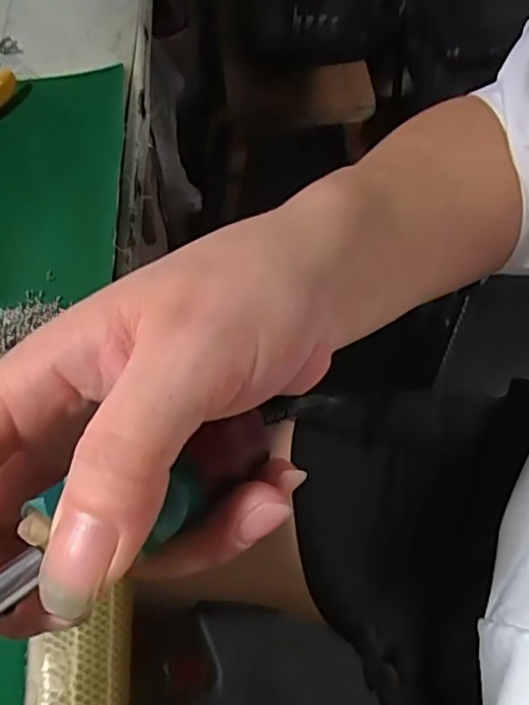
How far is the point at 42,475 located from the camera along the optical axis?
16.7 centimetres

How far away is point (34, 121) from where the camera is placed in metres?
0.377

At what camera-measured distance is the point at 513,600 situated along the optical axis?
0.850 feet

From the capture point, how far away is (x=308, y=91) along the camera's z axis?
89.1 cm

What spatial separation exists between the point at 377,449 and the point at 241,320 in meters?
0.314

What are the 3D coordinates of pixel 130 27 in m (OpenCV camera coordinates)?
(-0.093, -0.224, 0.423)

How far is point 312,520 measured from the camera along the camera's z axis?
0.422 m

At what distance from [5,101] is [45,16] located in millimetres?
94

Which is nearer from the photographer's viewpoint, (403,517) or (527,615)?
(527,615)

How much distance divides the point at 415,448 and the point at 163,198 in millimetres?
580

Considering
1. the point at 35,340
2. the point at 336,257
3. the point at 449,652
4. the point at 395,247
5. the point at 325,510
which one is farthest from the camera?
the point at 325,510

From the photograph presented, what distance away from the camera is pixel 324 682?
973 millimetres

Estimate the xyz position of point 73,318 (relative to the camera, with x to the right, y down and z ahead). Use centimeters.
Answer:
(-4.7, -0.8, 15.1)

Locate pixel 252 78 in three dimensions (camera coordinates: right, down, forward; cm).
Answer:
(-1.9, -39.5, 89.3)

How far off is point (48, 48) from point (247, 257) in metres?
0.354

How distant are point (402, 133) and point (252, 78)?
69.3cm

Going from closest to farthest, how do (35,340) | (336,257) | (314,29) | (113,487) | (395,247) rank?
1. (113,487)
2. (35,340)
3. (336,257)
4. (395,247)
5. (314,29)

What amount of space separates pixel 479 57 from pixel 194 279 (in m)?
0.677

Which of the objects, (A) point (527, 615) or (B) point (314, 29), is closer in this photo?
(A) point (527, 615)

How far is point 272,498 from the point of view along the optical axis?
155mm

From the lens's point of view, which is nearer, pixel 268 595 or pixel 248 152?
pixel 268 595

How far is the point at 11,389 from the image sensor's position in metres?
0.144

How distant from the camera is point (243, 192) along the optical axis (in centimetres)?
101.1
